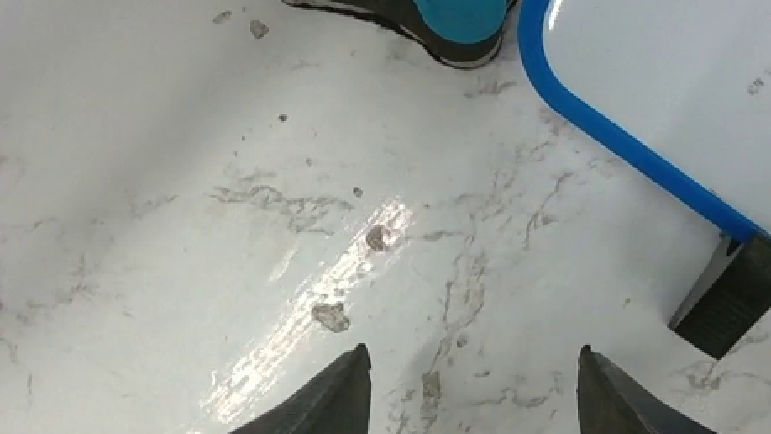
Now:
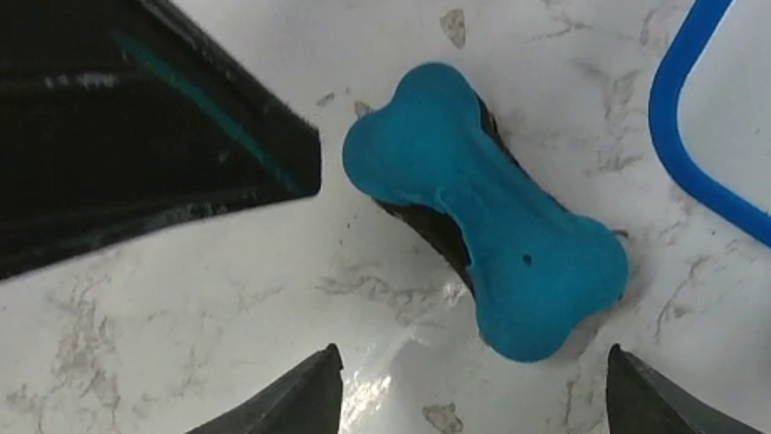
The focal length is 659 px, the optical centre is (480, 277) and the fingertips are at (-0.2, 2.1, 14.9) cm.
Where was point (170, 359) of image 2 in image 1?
[58, 265]
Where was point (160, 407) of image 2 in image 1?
[47, 313]
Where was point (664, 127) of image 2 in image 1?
[532, 52]
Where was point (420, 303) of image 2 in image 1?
[312, 211]
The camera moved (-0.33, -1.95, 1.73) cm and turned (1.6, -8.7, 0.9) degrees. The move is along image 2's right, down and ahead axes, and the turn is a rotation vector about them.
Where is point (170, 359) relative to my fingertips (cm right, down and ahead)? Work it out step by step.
Match in image 1: (58, 265)
Lens distortion: small
With the camera's turn undone = (58, 265) rotated by (-1.6, 8.7, -0.9) degrees = (188, 289)
Disparity in y = 289 − 359 = -70 px
Pixels from centre = 289 − 277 = 12 px
Depth = (focal length × move down − pixels from centre × move ahead) ÷ disparity = (659 × (-1.95) − 12 × 1.73) ÷ (-70) = (-1285.05 − 20.76) ÷ (-70) = -1305.81 ÷ (-70) = 18.7 cm
Right of the camera = (x − centre x) × depth ÷ focal length = (170 − 480) × 18.7 ÷ 659 = -8.8 cm
Down from the camera = (y − centre y) × depth ÷ focal length = (359 − 277) × 18.7 ÷ 659 = 2.3 cm
Offset = (right, down, depth) − fingertips = (-8.8, 2.3, 18.7) − (-0.2, 2.1, 14.9) = (-8.6, 0.2, 3.8) cm
Between the fingers? no
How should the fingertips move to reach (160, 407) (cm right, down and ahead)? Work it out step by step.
Match in image 1: (47, 313)
Lens distortion: small
With the camera's turn undone = (47, 313) rotated by (-1.6, 8.7, -0.9) degrees = (178, 333)
Disparity in y = 333 − 407 = -74 px
Pixels from centre = 333 − 277 = 56 px
Depth = (focal length × move down − pixels from centre × move ahead) ÷ disparity = (659 × (-1.95) − 56 × 1.73) ÷ (-74) = (-1285.05 − 96.88) ÷ (-74) = -1381.93 ÷ (-74) = 18.7 cm
Right of the camera = (x − centre x) × depth ÷ focal length = (160 − 480) × 18.7 ÷ 659 = -9.1 cm
Down from the camera = (y − centre y) × depth ÷ focal length = (407 − 277) × 18.7 ÷ 659 = 3.7 cm
Offset = (right, down, depth) − fingertips = (-9.1, 3.7, 18.7) − (-0.2, 2.1, 14.9) = (-8.9, 1.6, 3.8) cm
Between the fingers? no
